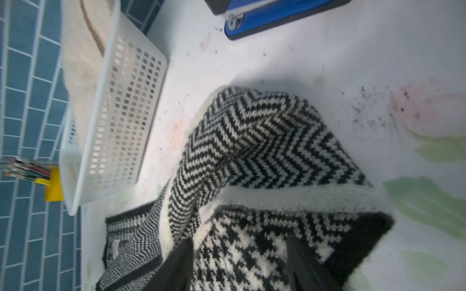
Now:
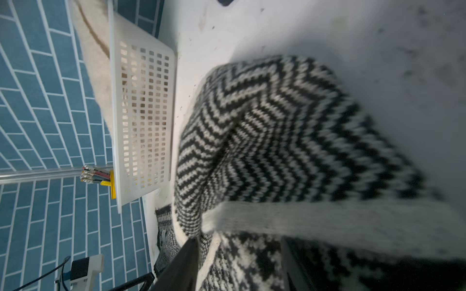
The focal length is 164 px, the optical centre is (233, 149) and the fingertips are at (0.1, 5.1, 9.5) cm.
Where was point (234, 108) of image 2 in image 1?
[251, 121]
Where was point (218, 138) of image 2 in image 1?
[232, 141]
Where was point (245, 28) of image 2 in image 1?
[248, 62]
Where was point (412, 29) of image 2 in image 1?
[358, 97]
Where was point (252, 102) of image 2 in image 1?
[261, 120]
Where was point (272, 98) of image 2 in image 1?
[274, 120]
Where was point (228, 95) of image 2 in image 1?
[249, 111]
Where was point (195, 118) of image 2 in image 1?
[213, 124]
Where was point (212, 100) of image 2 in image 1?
[234, 112]
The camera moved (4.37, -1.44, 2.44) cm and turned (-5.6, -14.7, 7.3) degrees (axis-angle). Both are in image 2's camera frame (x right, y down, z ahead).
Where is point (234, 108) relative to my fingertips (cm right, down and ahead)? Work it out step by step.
In image 1: (251, 121)
Lens distortion: small
Without the rotation = (251, 121) rotated by (5.6, 14.7, -7.3) degrees = (291, 97)
Parallax in x = 291 - 234 = 57 px
Pixels from centre = 291 - 233 = 58 px
Depth = (focal length * move right - pixels from centre * move ahead) / parallax = (164 * 4.37 - 58 * 2.44) / 57 = (716.68 - 141.52) / 57 = 575.16 / 57 = 10.1 cm
Right of the camera: about 0.0 cm
Down from the camera: about -2.3 cm
Offset = (right, down, depth) - fingertips = (0.0, -2.3, 10.1) - (0.1, 5.1, 9.5) = (-0.1, -7.4, 0.6) cm
Between the fingers? no
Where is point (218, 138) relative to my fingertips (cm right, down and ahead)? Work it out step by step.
In image 1: (232, 141)
Lens distortion: small
Without the rotation = (232, 141) rotated by (5.6, 14.7, -7.3) degrees = (273, 122)
Parallax in x = 273 - 218 = 55 px
Pixels from centre = 273 - 233 = 40 px
Depth = (focal length * move right - pixels from centre * move ahead) / parallax = (164 * 4.37 - 40 * 2.44) / 55 = (716.68 - 97.6) / 55 = 619.08 / 55 = 11.3 cm
Right of the camera = (x - centre x) * depth / focal length = (218 - 233) * 11.3 / 164 = -1.0 cm
Down from the camera = (y - centre y) * depth / focal length = (138 - 149) * 11.3 / 164 = -0.8 cm
Offset = (right, down, depth) - fingertips = (-1.0, -0.8, 11.3) - (0.1, 5.1, 9.5) = (-1.1, -5.9, 1.8) cm
Between the fingers? no
